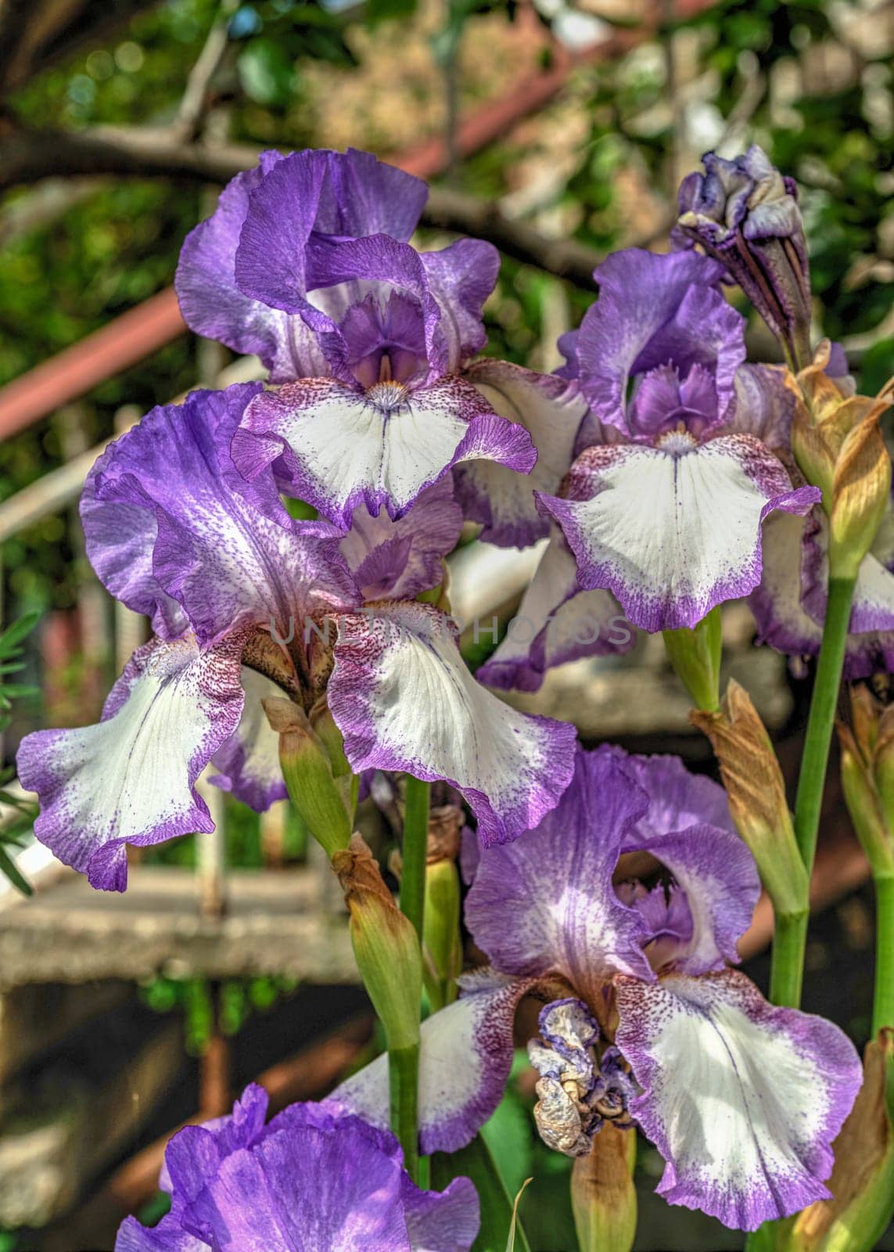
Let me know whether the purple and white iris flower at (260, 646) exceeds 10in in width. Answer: no
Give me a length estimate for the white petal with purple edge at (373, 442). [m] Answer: Estimated 0.080m.
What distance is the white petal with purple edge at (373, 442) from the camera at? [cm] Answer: Roughly 48.8cm from the viewpoint.
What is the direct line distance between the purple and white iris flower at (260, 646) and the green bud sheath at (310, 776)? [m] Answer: About 0.041m apart.
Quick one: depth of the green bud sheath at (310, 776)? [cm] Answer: It's 50.2cm away.
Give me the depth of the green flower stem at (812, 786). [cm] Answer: Estimated at 53.7cm.
